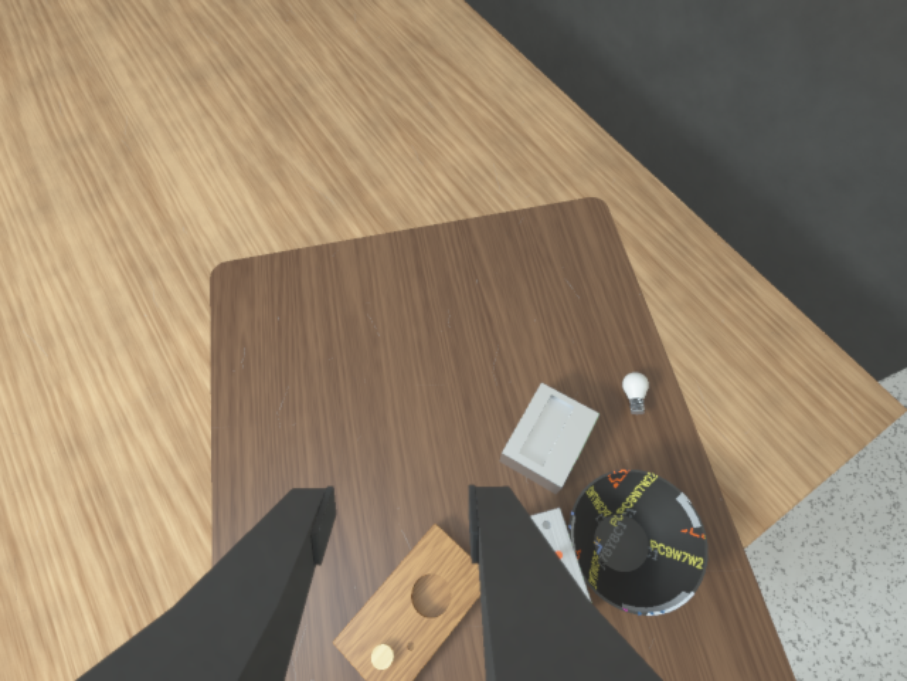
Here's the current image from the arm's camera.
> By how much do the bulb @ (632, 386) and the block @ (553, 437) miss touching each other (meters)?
0.033 m
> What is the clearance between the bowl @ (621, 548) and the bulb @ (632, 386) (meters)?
0.067 m
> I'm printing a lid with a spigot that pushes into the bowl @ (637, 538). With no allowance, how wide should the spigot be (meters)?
0.094 m
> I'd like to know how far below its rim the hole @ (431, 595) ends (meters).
0.011 m
